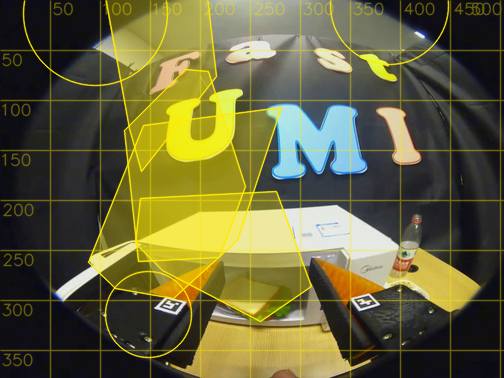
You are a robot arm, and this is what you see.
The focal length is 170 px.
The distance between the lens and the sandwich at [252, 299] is 0.25 m.
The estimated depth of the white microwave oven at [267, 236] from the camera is 0.24 m.
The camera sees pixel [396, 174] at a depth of 0.45 m.
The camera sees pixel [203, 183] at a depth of 0.55 m.
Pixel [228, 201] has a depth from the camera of 0.54 m.
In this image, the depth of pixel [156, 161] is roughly 0.58 m.
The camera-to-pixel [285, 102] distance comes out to 0.52 m.
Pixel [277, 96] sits 0.52 m from the camera.
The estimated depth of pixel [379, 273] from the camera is 0.14 m.
